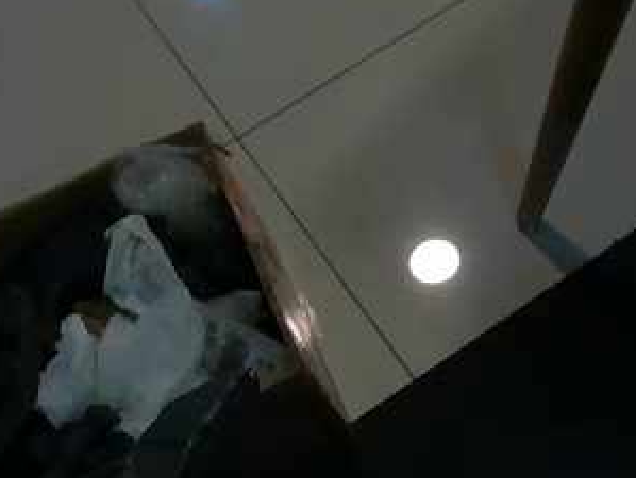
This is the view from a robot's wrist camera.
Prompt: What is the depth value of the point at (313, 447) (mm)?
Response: 803

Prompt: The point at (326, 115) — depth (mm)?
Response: 1091

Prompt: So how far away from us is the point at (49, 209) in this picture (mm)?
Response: 868

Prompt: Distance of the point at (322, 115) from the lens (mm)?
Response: 1093

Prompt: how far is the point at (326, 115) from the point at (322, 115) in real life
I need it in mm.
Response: 6

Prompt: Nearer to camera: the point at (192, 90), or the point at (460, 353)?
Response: point at (460, 353)

